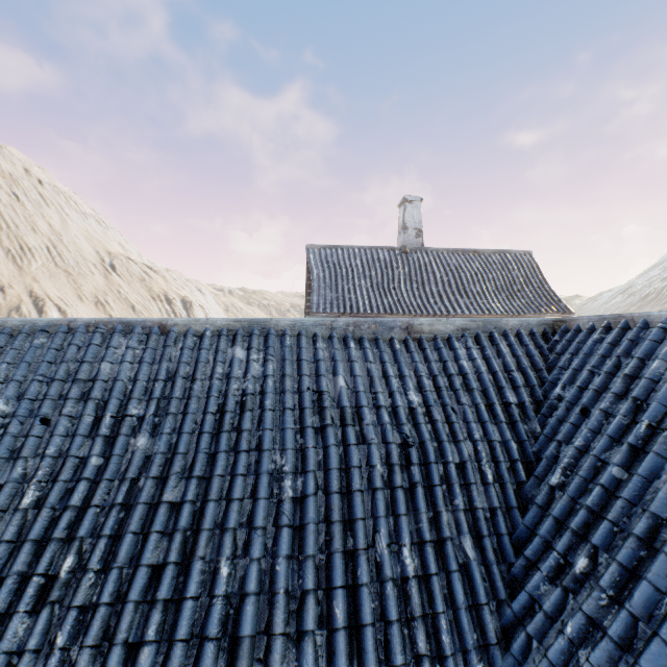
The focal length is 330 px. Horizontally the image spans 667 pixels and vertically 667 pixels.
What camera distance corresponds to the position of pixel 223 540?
2662mm

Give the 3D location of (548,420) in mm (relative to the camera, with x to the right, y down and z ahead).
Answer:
(2242, 907, 3475)

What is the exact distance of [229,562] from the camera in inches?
102

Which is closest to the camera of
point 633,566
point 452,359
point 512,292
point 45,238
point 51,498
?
point 633,566

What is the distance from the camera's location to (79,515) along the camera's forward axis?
2697 millimetres

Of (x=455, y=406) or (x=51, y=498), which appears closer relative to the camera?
(x=51, y=498)

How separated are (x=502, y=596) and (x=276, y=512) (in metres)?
1.89

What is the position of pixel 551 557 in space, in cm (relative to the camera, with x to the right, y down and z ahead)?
(167, 171, 255)

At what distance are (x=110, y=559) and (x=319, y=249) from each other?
41.6 feet

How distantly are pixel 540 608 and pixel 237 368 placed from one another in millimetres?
3220

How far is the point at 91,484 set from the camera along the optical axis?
2.84 meters

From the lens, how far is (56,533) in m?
2.56

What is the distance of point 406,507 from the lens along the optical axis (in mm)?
2938

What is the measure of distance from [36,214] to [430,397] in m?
84.2

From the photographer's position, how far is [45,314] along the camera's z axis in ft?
145

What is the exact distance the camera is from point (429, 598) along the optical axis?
2.54 meters

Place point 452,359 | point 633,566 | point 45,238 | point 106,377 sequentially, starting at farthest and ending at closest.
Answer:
point 45,238 > point 452,359 > point 106,377 > point 633,566

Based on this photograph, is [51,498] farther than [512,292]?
No

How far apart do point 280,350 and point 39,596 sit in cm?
266

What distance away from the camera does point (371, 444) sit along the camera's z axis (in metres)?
3.18

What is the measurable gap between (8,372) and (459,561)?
4584 millimetres

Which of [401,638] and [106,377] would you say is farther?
[106,377]

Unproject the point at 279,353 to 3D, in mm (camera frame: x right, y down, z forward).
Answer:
(-609, 231, 3785)
